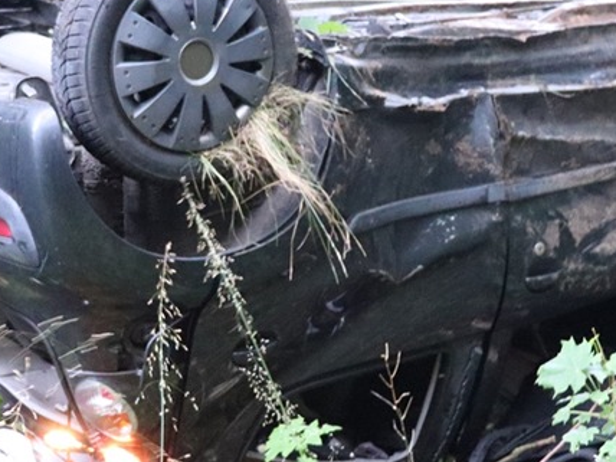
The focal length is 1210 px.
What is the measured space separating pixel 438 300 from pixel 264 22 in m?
1.11

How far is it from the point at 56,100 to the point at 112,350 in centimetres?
75

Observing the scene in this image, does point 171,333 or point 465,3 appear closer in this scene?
point 171,333

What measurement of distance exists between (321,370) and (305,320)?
214 mm

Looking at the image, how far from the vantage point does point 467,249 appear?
3.95m

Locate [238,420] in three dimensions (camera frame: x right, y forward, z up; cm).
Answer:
(-21, 378, -59)

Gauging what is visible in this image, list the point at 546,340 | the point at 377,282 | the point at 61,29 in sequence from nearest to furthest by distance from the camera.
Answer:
the point at 61,29 < the point at 377,282 < the point at 546,340

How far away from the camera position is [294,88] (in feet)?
11.8

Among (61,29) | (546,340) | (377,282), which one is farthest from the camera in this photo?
(546,340)

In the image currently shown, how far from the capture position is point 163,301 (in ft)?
11.1

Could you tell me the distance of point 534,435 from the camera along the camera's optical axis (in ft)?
14.6

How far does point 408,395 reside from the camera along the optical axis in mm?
4009

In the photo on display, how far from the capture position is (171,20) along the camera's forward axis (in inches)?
130

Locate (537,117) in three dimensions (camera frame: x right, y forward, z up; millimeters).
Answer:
(790, 4127, 391)

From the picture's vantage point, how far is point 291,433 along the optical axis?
3447 millimetres

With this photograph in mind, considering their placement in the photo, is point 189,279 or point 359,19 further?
point 359,19

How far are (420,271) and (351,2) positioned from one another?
1487 mm

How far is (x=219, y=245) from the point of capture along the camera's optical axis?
352cm

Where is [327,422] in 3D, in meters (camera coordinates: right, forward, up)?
(0.07, 4.19, -0.66)

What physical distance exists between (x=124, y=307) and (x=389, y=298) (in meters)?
0.90

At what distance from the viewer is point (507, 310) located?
4133 mm

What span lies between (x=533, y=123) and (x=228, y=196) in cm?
122

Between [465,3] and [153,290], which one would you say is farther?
[465,3]
